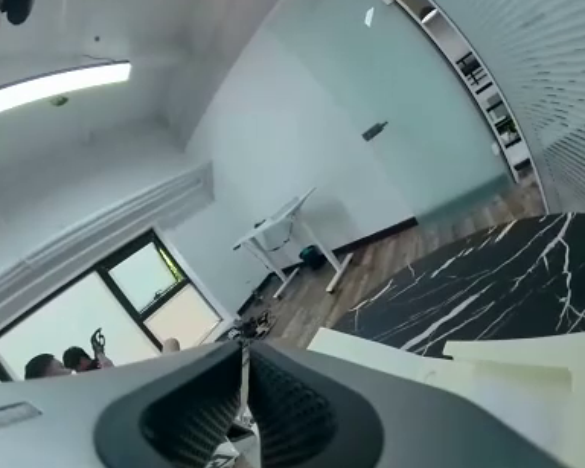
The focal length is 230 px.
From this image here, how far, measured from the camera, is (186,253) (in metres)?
2.92

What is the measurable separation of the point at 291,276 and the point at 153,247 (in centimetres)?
201.1

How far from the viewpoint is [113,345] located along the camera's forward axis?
6.916 ft

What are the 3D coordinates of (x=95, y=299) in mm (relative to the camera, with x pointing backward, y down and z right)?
(-2124, 832, -2359)

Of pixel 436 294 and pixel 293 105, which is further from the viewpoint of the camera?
pixel 293 105

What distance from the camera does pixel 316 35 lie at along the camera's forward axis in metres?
1.60

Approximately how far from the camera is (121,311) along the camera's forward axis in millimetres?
2303

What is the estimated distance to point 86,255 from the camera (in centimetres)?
201.1

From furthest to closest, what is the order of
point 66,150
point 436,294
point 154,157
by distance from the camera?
point 154,157, point 66,150, point 436,294

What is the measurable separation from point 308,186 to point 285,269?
4.786ft

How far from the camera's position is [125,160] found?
2.52 m

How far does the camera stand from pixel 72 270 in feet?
6.17

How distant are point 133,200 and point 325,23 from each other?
258.1 centimetres

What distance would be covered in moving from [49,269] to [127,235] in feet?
3.37

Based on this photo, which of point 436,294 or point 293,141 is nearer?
point 436,294

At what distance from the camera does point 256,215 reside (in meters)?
3.18

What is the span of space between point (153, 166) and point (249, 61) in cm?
191.6

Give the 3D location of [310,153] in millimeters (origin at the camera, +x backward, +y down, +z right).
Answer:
(-2337, -833, 195)

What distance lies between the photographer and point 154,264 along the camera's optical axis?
2814 millimetres

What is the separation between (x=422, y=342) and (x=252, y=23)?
109.45 inches

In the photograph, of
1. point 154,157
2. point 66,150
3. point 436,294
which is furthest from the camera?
point 154,157

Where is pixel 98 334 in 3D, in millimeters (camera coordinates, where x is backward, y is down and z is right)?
(-1576, 968, -1757)

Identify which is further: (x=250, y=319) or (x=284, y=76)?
(x=250, y=319)
